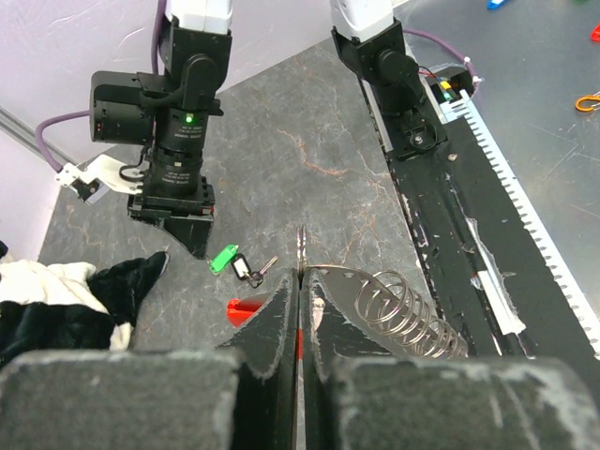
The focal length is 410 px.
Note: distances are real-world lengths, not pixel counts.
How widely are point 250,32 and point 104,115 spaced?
1.597 feet

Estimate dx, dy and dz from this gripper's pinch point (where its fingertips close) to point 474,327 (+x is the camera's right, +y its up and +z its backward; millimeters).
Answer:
(172, -82, -246)

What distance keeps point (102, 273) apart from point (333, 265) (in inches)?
14.44

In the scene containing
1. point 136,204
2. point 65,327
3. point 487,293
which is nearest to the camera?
point 487,293

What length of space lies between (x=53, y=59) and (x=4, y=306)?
0.551m

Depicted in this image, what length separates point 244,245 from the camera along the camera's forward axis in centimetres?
58.9

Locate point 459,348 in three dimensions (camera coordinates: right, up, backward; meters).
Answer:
(0.155, -0.120, -0.388)

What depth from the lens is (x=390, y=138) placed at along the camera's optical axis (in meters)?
0.562

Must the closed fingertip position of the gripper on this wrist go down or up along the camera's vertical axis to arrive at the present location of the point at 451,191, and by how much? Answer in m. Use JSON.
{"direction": "up", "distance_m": 0.059}

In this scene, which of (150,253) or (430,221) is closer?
(430,221)

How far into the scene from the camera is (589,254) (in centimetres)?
38.2

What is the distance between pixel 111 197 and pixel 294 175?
42.0 cm

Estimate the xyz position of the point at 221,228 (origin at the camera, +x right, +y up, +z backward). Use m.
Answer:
(-0.120, -0.005, -0.627)

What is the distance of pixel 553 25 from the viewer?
54.7 cm

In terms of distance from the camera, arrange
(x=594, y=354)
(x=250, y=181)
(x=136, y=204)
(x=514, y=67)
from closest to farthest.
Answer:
(x=594, y=354) < (x=136, y=204) < (x=514, y=67) < (x=250, y=181)

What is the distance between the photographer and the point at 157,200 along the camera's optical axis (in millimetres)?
454

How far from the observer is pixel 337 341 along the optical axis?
3.24 inches

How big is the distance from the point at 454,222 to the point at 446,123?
157 mm

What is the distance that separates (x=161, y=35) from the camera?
0.406 m

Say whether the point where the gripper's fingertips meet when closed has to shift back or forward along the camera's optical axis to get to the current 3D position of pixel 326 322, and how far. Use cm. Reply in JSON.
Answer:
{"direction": "back", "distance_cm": 5.6}

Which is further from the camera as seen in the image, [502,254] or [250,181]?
[250,181]

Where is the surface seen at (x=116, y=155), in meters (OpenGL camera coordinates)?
(-0.404, 0.154, -0.897)

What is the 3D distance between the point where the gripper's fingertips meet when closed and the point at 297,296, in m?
0.031

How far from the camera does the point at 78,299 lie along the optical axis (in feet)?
1.741

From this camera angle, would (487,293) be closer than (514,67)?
Yes

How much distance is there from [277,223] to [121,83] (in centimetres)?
27.2

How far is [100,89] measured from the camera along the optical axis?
0.381 metres
